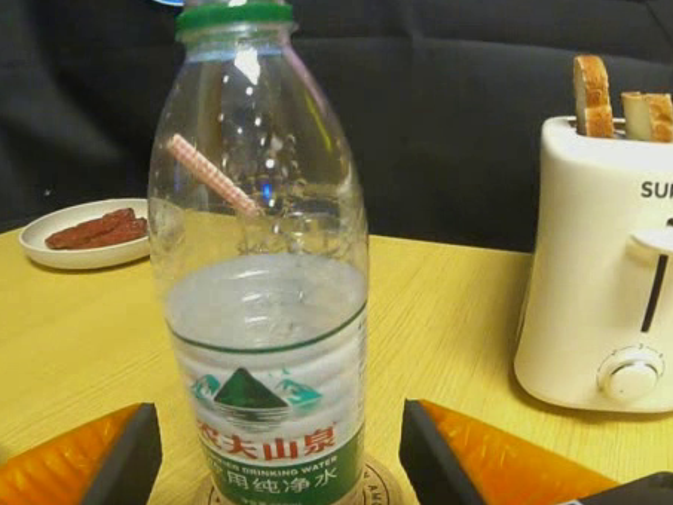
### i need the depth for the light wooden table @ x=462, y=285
15.8 inches.

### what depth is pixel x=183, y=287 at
Maybe 4.2 inches.

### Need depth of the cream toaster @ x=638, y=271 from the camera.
Around 7.6 inches.

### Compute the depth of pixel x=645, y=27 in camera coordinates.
I'd say 15.4 inches.

